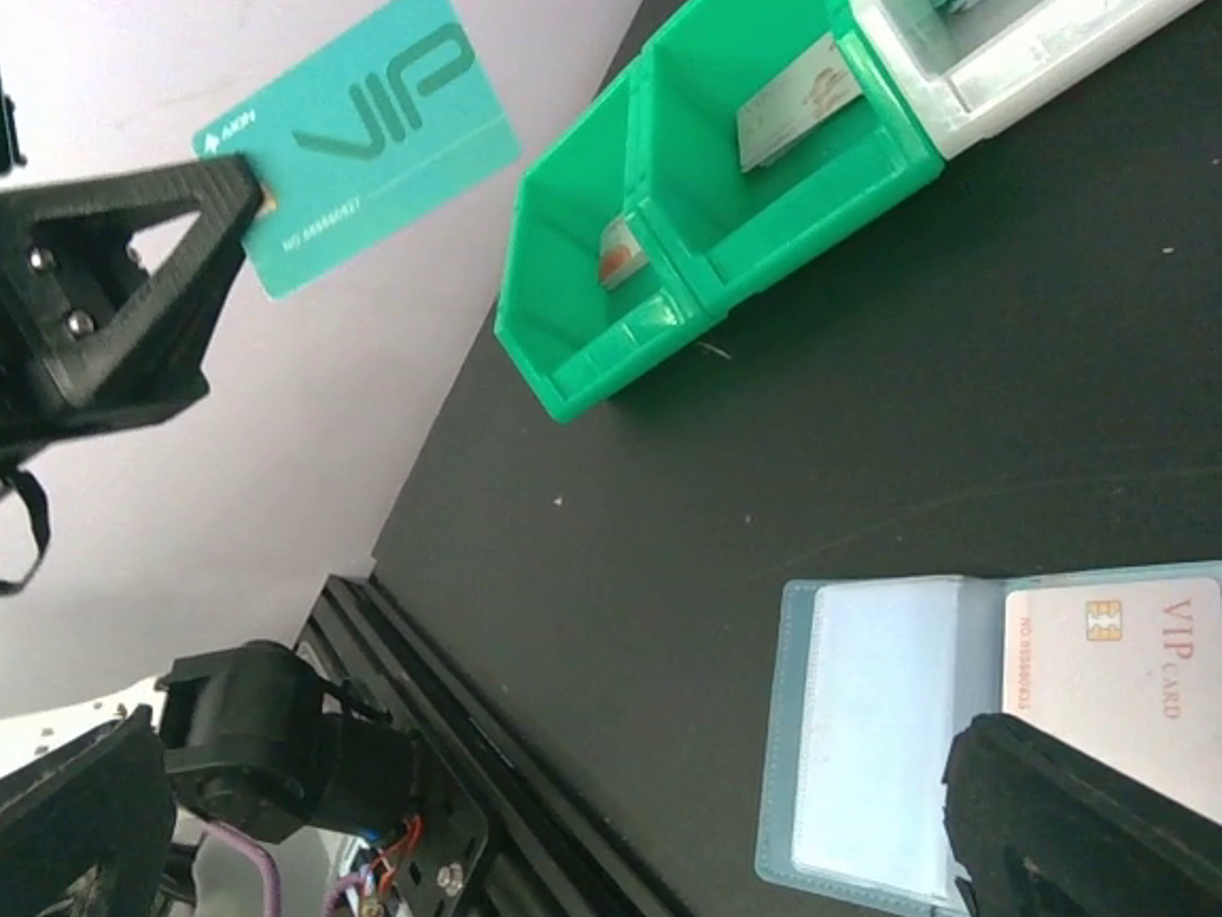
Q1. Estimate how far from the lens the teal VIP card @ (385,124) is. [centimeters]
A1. 22.6

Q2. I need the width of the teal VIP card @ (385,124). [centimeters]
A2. 7.0

